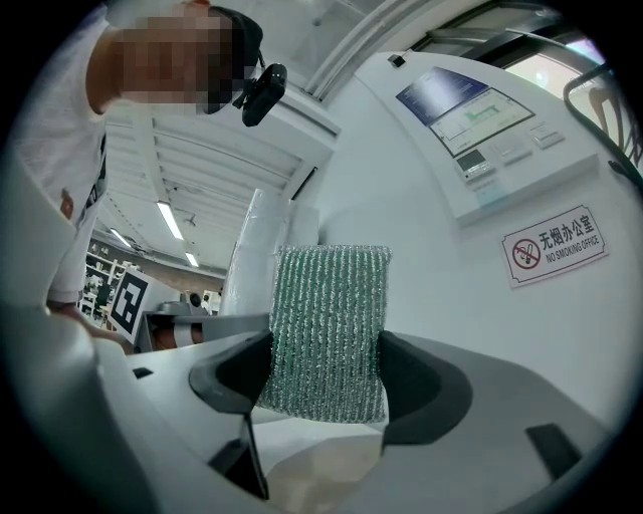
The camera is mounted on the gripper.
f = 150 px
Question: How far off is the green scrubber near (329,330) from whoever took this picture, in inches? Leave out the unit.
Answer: 3.0

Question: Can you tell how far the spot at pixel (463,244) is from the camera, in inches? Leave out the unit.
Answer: 11.6

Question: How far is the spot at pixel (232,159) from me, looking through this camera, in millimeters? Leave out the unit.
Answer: 1436

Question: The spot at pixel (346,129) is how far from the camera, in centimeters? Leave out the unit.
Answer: 110.4

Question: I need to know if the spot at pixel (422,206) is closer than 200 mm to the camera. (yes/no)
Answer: No

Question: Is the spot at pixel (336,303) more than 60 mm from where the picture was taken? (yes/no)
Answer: Yes

